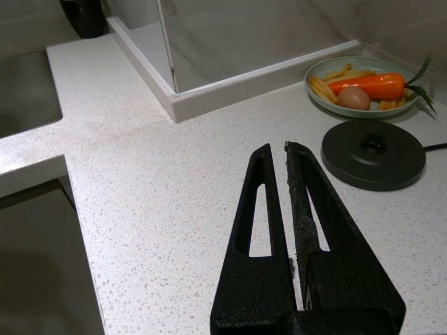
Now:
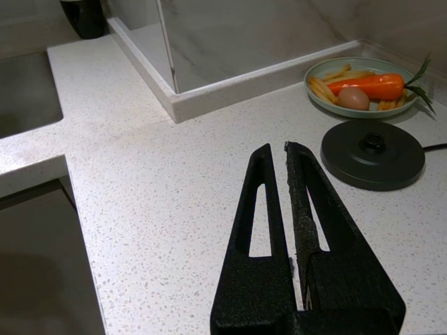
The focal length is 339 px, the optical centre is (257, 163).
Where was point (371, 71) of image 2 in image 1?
[372, 70]
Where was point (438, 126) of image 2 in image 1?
[439, 125]
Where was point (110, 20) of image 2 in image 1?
[109, 19]
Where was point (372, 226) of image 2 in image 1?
[372, 227]
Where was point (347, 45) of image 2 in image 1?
[348, 44]
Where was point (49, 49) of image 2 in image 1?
[49, 48]
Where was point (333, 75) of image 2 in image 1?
[333, 75]
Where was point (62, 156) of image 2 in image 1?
[61, 156]
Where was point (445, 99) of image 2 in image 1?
[446, 99]
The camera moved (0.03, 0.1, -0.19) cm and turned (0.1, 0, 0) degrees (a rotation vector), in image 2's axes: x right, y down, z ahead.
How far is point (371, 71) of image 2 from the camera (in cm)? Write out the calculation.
In image 1: (372, 70)
Lens distortion: small
Corrected for the turn = (372, 70) rotated by (-0.1, 0, 0) degrees = (372, 71)
Shift in x = 372 - 371 = 1 px, too small to triangulate
Depth by eye ≈ 64.6 cm
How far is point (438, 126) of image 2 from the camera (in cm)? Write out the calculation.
In image 1: (439, 125)
Lens distortion: small
Corrected for the turn = (439, 125) rotated by (-0.1, 0, 0) degrees = (439, 126)
Shift in x = 439 - 438 = 1 px, too small to triangulate
Depth by eye ≈ 52.6 cm
